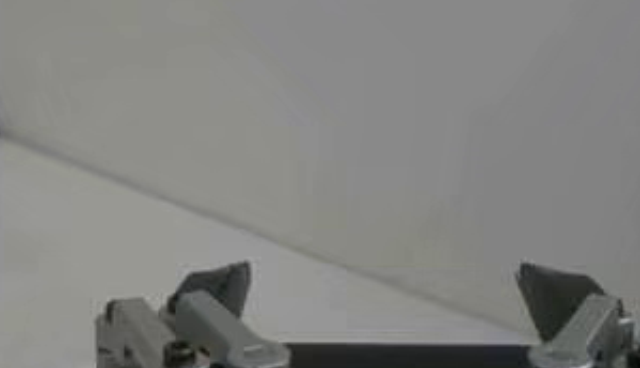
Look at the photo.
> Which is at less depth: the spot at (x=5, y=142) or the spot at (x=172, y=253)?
The spot at (x=172, y=253).
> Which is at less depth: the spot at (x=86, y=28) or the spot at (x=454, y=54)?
The spot at (x=454, y=54).
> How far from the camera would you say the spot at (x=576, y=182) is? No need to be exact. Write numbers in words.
Forty-eight centimetres.
